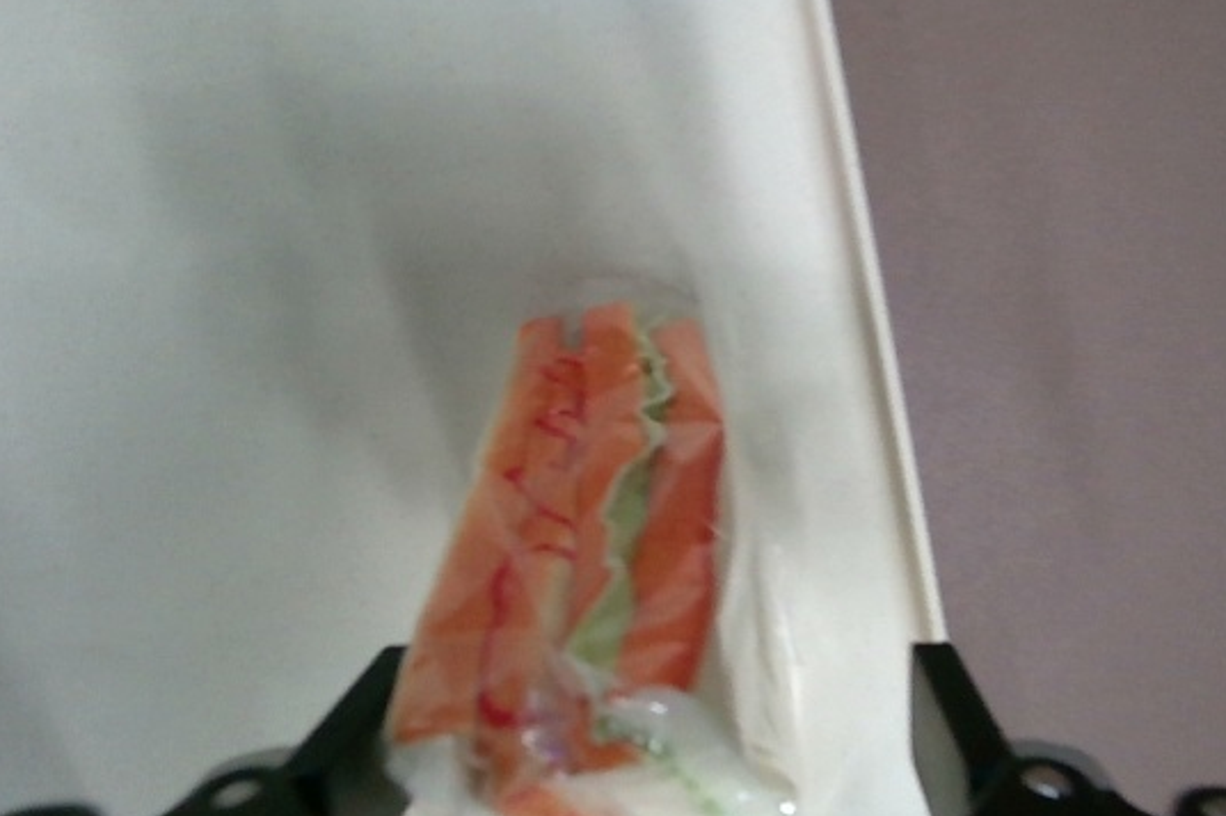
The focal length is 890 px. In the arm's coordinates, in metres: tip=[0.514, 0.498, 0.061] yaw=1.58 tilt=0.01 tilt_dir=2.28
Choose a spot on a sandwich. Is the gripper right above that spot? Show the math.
Sandwich: at (598, 538)
Spot straight below the gripper: (677, 658)
Offset right in the picture ≈ -0.011 m
Offset up in the picture ≈ 0.026 m
Picture right, in the arm's axes = (cos(yaw), sin(yaw)) = (cos(1.58), sin(1.58)) = (-0.009, 1.000)
Picture up, in the arm's axes = (-sin(yaw), cos(yaw)) = (-1.000, -0.009)
Move = offset right × picture right + offset up × picture up = -0.011 × (-0.009, 1.000) + 0.026 × (-1.000, -0.009) = (-0.026, -0.011) m
New position = tip + move = (0.514, 0.498) + (-0.026, -0.011) = (0.488, 0.487) m
Length of the move = √((-0.026)² + (-0.011)²) = 0.028 m
Lined up (within 0.02 m)? 0.028 ≥ 0.02, so no
